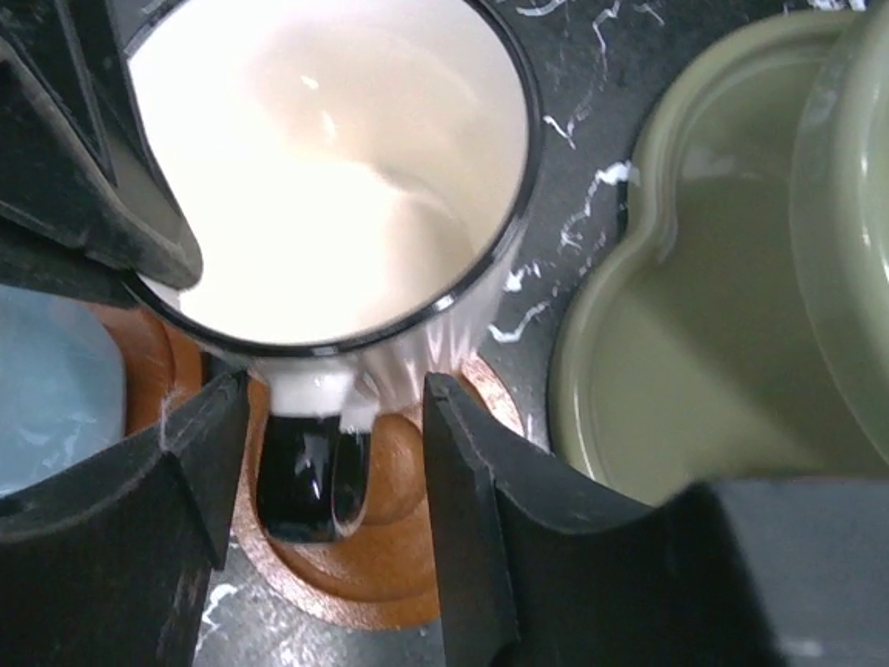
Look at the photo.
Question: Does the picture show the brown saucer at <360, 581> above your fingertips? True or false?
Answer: False.

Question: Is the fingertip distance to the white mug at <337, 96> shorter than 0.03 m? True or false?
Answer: False

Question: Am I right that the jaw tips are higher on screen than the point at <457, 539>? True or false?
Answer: True.

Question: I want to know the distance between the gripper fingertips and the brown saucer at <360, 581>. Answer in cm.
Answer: It measures 11.4 cm.

